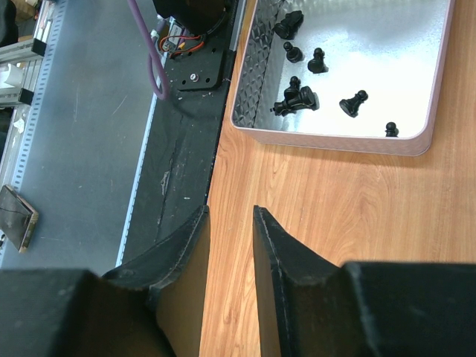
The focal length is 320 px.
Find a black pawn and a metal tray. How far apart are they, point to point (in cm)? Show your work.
Black pawn: pixel (349, 104), depth ≈ 29.5 cm
Metal tray: pixel (381, 37), depth ≈ 29.6 cm
Gap in the image plane ≈ 7.1 cm
Depth gap = 29.6 − 29.5 = 0.1 cm
Total distance = √(gap in the image plane² + depth gap²) = √(7.1² + 0.1²) = 7.1 cm
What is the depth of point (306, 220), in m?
0.308
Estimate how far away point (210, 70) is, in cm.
40.3
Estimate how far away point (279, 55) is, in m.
0.353
